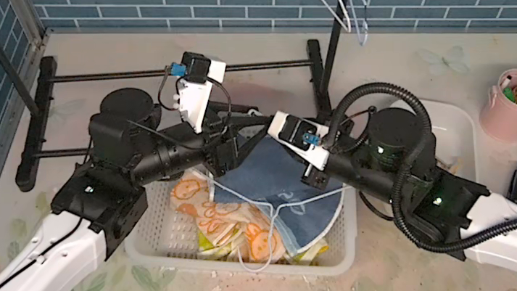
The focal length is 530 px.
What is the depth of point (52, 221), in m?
0.539
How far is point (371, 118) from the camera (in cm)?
59.1
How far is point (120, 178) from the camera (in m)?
0.594
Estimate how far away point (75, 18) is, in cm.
125.2
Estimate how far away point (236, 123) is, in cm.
65.3
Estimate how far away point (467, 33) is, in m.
1.270
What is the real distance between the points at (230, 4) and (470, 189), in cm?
76.1
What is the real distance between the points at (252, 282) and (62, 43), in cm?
70.7
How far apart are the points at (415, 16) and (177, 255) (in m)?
0.759
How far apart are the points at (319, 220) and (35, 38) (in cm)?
81.3
